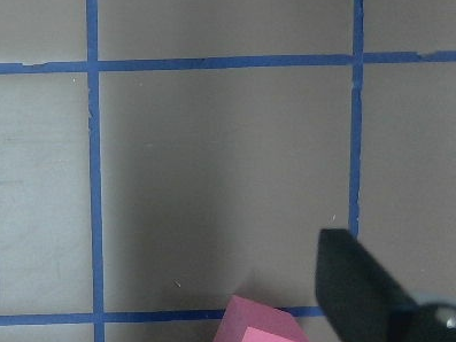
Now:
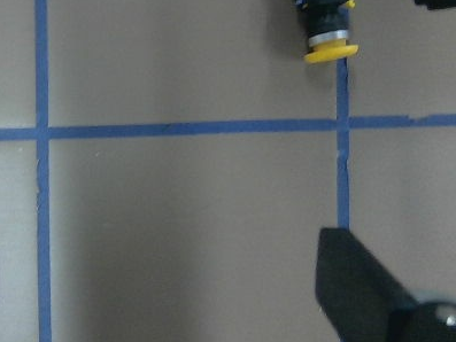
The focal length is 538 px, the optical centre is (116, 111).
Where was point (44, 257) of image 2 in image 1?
[94, 172]
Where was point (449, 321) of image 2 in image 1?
on the gripper
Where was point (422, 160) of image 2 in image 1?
[426, 91]
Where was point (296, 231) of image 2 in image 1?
[313, 152]
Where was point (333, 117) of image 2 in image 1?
[349, 53]
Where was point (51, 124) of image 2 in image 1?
[100, 58]
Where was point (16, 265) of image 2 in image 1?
[70, 179]
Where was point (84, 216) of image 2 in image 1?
[129, 138]
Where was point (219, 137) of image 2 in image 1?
[248, 70]
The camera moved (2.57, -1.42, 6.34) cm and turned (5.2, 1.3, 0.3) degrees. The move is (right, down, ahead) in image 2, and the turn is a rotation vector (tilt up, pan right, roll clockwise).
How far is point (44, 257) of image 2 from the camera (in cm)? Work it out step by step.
Same point in image 1: (94, 172)
Lens distortion: small
Corrected for the turn = (94, 172) rotated by (-5.2, -1.3, -0.3) degrees = (82, 222)
Disparity in x = 82 - 44 = 38 px
Pixels from centre = 82 - 116 = -34 px
Depth = (focal length * move right - pixels from centre * move ahead) / disparity = (538 * 2.57 - (-34) * 6.34) / 38 = (1382.66 - (-215.56)) / 38 = 1598.22 / 38 = 42.1 cm
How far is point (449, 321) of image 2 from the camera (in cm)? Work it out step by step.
Same point in image 1: it moves with the camera, so can't triangulate
Depth ~ 9.6 cm
